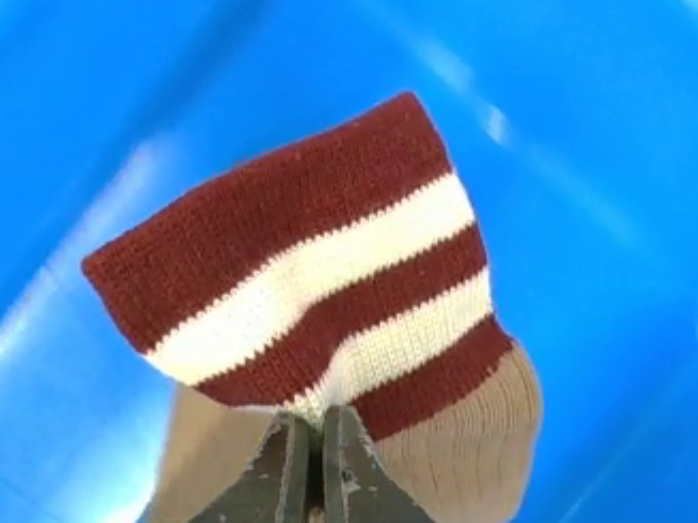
Between the tan sock seen at (297,263) and the point at (654,7), how far is it? Measure in millimetres. Just the number.
153

How far does the point at (225,216) lie from the point of view of this shot? Measure in millimetres. Just the number.
130

For my depth test, please say which of the point at (438,440) and the tan sock seen at (297,263) is the farther object.
point at (438,440)

Which would the camera see as farther away: the point at (654,7) or the point at (259,344)?
point at (654,7)

What depth would a depth sensor at the camera report for the point at (331,445)? Measure in millimetres. Just the number.
122

